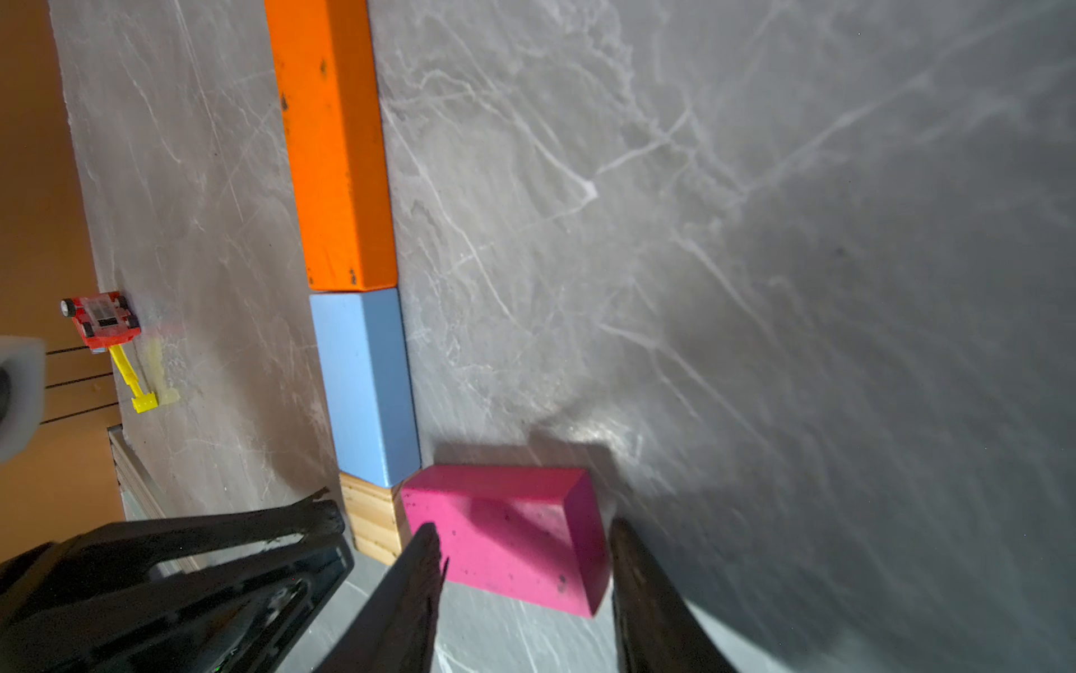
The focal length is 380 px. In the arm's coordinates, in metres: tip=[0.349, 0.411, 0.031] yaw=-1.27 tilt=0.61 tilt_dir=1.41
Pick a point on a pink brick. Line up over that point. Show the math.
Pink brick: pixel (511, 536)
Where the gripper would land: (529, 543)
Offset right in the picture ≈ -0.004 m
Offset up in the picture ≈ 0.000 m
Picture right, in the arm's axes = (cos(yaw), sin(yaw)) = (cos(-1.27), sin(-1.27)) = (0.296, -0.955)
Picture up, in the arm's axes = (-sin(yaw), cos(yaw)) = (0.955, 0.296)
Move = offset right × picture right + offset up × picture up = -0.004 × (0.296, -0.955) + 0.000 × (0.955, 0.296) = (-0.001, 0.004) m
Target = tip + move = (0.349, 0.411) + (-0.001, 0.004) = (0.348, 0.415) m
Distance to move = √((-0.001)² + 0.004²) = 0.004 m
Lined up before moving (within 0.02 m)? 0.004 < 0.02, so yes
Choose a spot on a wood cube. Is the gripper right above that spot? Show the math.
Wood cube: pixel (373, 519)
Where the gripper would land: (529, 543)
Offset right in the picture ≈ -0.063 m
Offset up in the picture ≈ -0.019 m (as if seen from straight overhead; perspective puts the point's pixel above the landing spot)
Picture right, in the arm's axes = (cos(yaw), sin(yaw)) = (cos(-1.27), sin(-1.27)) = (0.296, -0.955)
Picture up, in the arm's axes = (-sin(yaw), cos(yaw)) = (0.955, 0.296)
Move = offset right × picture right + offset up × picture up = -0.063 × (0.296, -0.955) + (-0.019) × (0.955, 0.296) = (-0.037, 0.055) m
Target = tip + move = (0.349, 0.411) + (-0.037, 0.055) = (0.312, 0.466) m
Distance to move = √((-0.037)² + 0.055²) = 0.066 m
Lined up (within 0.02 m)? 0.066 ≥ 0.02, so no
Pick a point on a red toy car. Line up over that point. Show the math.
Red toy car: pixel (101, 317)
Where the gripper would land: (529, 543)
Offset right in the picture ≈ -0.367 m
Offset up in the picture ≈ 0.018 m
Picture right, in the arm's axes = (cos(yaw), sin(yaw)) = (cos(-1.27), sin(-1.27)) = (0.296, -0.955)
Picture up, in the arm's axes = (-sin(yaw), cos(yaw)) = (0.955, 0.296)
Move = offset right × picture right + offset up × picture up = -0.367 × (0.296, -0.955) + 0.018 × (0.955, 0.296) = (-0.091, 0.356) m
Target = tip + move = (0.349, 0.411) + (-0.091, 0.356) = (0.258, 0.767) m
Distance to move = √((-0.091)² + 0.356²) = 0.367 m
Lined up before moving (within 0.02 m)? 0.367 ≥ 0.02, so no
